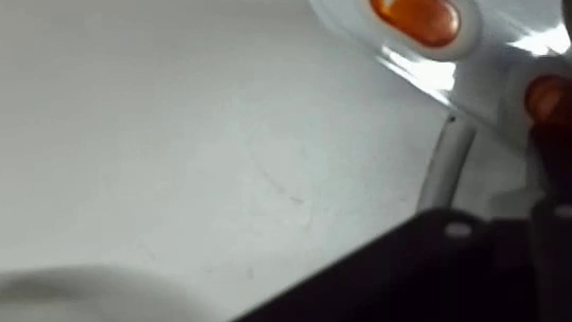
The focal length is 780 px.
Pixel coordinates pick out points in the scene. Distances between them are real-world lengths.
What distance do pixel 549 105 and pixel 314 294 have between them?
0.269 feet

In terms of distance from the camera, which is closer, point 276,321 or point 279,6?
point 276,321

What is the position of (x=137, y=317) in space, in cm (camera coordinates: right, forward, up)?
(-4.4, 25.8, -4.8)

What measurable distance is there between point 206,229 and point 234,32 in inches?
2.38

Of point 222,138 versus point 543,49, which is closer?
point 543,49

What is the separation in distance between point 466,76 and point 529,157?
26 mm

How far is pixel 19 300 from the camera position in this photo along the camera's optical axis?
0.876ft

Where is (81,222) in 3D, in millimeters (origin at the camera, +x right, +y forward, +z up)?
(-61, 255, -18)

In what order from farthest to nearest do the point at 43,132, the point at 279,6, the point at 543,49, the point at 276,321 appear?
the point at 43,132 → the point at 279,6 → the point at 543,49 → the point at 276,321

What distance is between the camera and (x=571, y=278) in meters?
0.098

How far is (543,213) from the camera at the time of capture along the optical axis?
124mm

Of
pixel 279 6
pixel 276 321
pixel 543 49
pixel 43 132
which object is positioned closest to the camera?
pixel 276 321

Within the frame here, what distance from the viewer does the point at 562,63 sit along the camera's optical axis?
0.162 metres

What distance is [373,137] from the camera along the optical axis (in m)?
0.225

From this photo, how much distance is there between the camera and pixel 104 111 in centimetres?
24.5

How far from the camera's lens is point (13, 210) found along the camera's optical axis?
26.0 centimetres

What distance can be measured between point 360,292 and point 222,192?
0.138 meters

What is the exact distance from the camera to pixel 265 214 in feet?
0.784

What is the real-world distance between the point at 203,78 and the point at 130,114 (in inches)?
1.00

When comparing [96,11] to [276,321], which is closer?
[276,321]

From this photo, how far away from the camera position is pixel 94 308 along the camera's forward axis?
0.261m

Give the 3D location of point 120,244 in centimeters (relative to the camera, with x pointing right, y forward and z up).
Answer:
(-4.9, 25.3, -2.5)

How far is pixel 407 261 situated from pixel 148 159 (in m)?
0.145
